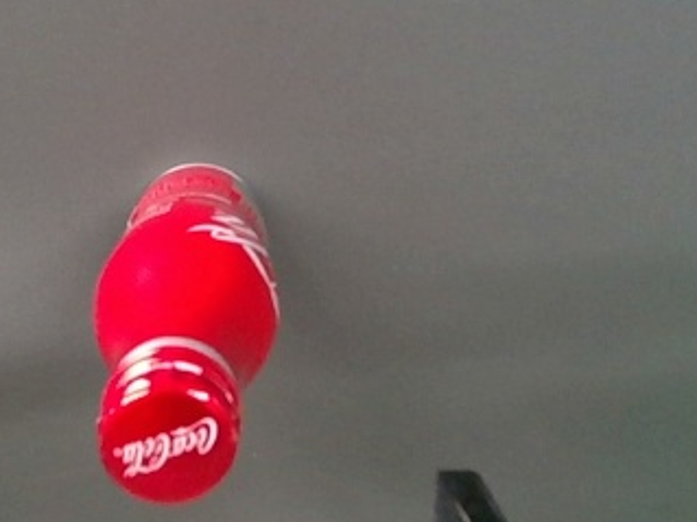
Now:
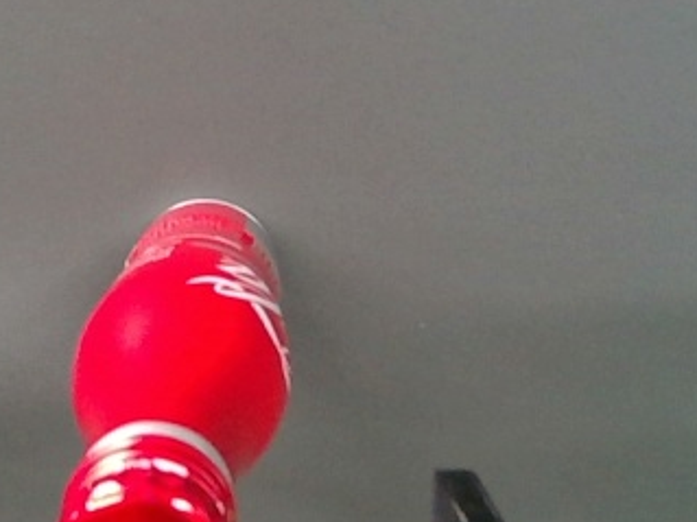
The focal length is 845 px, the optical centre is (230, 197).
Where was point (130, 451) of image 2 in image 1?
[152, 358]
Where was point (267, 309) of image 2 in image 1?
[257, 251]
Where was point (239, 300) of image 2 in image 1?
[232, 243]
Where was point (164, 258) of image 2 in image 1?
[165, 213]
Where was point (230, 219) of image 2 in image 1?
[219, 179]
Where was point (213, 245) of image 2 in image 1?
[206, 201]
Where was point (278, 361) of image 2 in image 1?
[269, 293]
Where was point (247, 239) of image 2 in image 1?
[236, 195]
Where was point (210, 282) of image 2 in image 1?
[207, 230]
